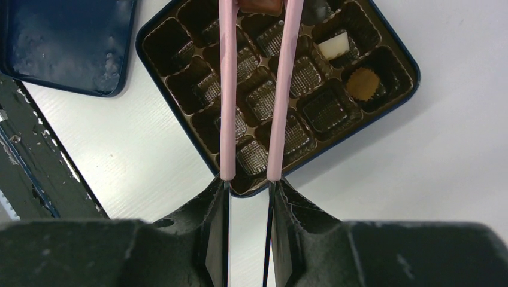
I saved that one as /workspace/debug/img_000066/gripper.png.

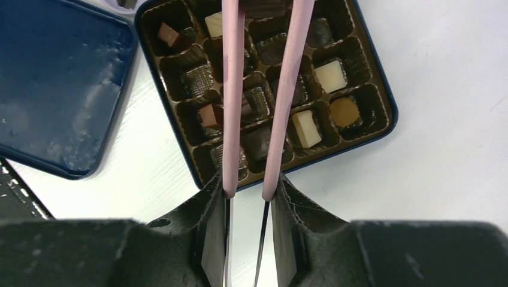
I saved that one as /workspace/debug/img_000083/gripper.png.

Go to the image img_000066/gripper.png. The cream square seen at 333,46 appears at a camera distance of 23.1 centimeters.
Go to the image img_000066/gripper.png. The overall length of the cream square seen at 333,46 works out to 2.5 centimeters.
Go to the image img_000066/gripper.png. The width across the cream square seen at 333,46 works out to 1.7 centimeters.
